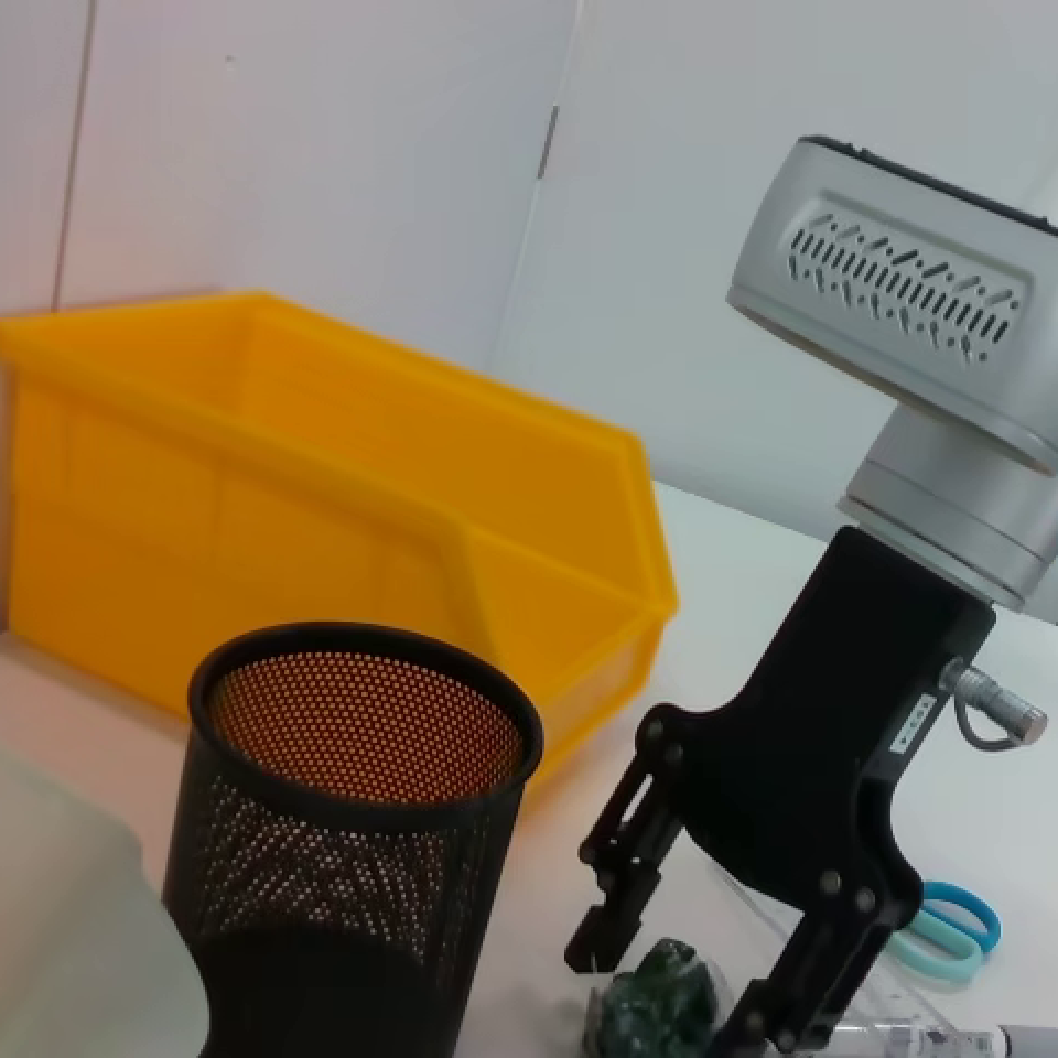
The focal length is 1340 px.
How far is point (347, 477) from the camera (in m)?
0.409
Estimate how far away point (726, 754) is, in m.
0.338
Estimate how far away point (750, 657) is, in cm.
64.6
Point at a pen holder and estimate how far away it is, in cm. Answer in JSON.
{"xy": [358, 862], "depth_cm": 29.0}
